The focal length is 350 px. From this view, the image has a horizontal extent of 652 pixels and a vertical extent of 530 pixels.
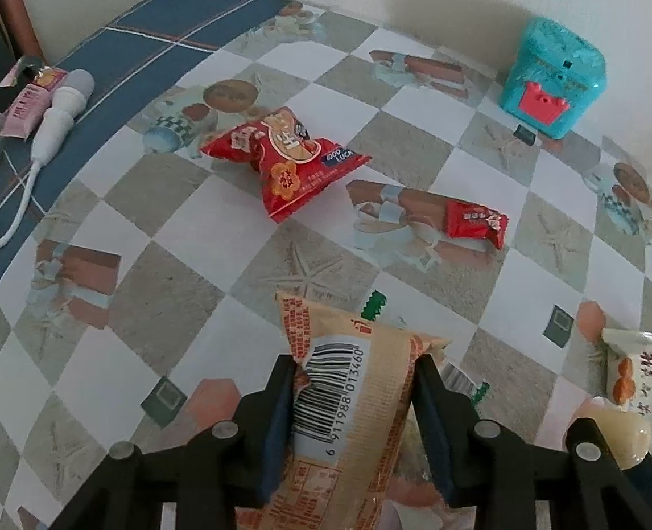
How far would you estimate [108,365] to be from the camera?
0.176 meters

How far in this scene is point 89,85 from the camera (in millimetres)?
264

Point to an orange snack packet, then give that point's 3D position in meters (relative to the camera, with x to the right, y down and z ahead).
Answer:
(347, 431), at (0.006, 0.047, 0.092)

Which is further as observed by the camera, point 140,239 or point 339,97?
point 339,97

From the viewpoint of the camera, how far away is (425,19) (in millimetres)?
304

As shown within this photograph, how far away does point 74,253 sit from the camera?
0.206 meters

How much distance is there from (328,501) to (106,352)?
16.4 cm

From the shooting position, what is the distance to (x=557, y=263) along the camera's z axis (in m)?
0.209

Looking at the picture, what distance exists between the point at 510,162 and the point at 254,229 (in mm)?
205

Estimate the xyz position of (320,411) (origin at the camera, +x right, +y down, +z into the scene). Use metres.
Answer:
(-0.002, 0.042, 0.094)

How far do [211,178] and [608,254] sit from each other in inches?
12.23

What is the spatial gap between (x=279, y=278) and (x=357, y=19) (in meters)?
0.317

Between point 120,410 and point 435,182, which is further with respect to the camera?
point 435,182

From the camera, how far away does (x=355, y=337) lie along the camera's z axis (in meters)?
0.107

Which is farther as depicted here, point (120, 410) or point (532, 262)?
point (532, 262)

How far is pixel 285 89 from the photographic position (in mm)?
272

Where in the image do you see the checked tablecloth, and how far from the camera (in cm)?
(182, 203), 22.2 cm

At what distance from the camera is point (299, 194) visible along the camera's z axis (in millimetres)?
193

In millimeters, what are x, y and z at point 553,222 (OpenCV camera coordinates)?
(171, -34, 223)
